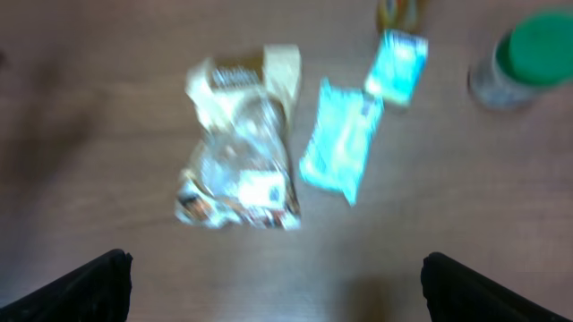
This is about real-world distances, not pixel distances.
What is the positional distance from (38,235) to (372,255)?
0.469m

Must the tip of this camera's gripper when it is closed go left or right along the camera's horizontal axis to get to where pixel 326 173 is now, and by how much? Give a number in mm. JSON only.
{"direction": "right", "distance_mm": 48}

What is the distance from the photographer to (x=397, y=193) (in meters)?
0.339

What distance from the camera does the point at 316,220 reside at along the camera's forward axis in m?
0.353

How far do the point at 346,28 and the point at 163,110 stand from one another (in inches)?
10.54

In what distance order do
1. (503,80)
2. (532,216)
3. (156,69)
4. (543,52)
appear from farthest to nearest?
(156,69) → (532,216) → (503,80) → (543,52)

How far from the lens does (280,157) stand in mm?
343

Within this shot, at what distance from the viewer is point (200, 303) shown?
1.213 ft

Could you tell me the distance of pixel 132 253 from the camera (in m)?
0.392

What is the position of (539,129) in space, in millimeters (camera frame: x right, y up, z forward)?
(284, 34, 319)

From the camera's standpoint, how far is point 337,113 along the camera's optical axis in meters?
0.334

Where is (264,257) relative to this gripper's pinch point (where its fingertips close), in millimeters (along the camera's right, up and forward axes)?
(-24, -86, 266)

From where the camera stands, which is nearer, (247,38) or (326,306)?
(326,306)

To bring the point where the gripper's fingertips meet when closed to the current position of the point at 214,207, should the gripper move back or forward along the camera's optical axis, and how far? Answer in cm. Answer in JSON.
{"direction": "forward", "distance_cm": 24.0}

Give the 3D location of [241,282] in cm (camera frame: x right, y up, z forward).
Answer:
(-5.3, -15.3, 36.3)

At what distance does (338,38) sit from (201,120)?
0.199m

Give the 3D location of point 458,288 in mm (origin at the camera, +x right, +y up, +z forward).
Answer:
(46, -34, 76)

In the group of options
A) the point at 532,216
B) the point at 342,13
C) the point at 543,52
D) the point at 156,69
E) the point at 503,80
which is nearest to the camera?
the point at 543,52

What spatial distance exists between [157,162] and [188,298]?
184mm

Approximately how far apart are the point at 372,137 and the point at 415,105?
2.71 inches

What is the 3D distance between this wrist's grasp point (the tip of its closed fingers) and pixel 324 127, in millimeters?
253

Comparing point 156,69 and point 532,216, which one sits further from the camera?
point 156,69

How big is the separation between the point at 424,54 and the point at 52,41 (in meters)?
0.532

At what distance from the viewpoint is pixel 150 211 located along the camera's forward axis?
1.286 ft

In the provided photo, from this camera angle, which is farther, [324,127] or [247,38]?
[247,38]

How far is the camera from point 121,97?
41.4cm

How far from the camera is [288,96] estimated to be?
1.178 ft
